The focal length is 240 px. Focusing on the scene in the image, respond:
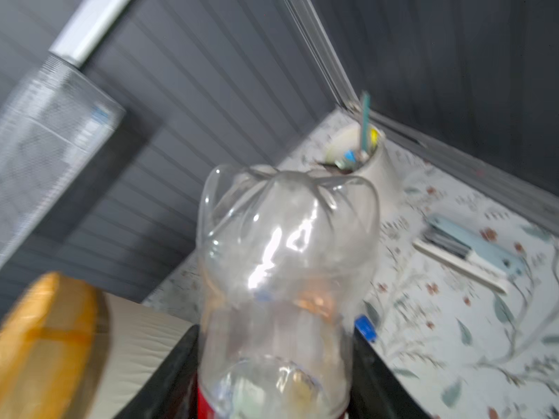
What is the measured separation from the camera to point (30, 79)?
1.315 ft

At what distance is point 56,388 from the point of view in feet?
0.831

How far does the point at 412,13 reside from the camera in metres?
0.286

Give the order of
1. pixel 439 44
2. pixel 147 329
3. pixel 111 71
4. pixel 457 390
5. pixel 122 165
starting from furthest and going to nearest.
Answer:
1. pixel 122 165
2. pixel 111 71
3. pixel 147 329
4. pixel 439 44
5. pixel 457 390

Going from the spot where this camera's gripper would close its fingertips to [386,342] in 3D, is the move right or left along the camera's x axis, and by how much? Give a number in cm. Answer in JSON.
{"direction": "right", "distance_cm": 14.4}

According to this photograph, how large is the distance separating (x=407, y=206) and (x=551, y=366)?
214 mm

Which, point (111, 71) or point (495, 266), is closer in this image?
point (495, 266)

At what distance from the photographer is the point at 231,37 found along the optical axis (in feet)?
1.573

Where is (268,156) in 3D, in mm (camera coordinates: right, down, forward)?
(-33, -141, 665)

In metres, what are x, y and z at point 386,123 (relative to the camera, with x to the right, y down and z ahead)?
(0.242, -0.184, 0.533)

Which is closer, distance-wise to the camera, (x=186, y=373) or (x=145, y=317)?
(x=186, y=373)

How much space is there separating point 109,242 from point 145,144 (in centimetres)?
29.3

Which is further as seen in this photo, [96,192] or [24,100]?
[96,192]

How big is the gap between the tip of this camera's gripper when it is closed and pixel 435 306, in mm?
296

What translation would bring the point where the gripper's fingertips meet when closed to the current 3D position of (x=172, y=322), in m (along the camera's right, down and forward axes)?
(-0.197, 0.147, 0.341)

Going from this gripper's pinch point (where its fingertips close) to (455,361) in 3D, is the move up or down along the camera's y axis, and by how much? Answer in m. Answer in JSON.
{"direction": "down", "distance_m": 0.111}

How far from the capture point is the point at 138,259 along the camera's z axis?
0.700 metres

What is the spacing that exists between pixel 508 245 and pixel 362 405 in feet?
1.076

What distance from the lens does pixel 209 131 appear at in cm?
56.7

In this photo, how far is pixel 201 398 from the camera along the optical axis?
71 mm

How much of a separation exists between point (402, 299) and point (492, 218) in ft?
0.490

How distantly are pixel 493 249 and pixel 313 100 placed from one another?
493 mm

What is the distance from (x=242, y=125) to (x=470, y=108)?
0.449 metres

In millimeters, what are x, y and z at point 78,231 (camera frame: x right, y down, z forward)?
(-514, 51, 588)

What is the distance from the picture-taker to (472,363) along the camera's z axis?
26.3 centimetres

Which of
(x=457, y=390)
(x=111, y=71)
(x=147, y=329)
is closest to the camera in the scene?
(x=457, y=390)

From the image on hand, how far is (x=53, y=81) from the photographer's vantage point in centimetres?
38.6
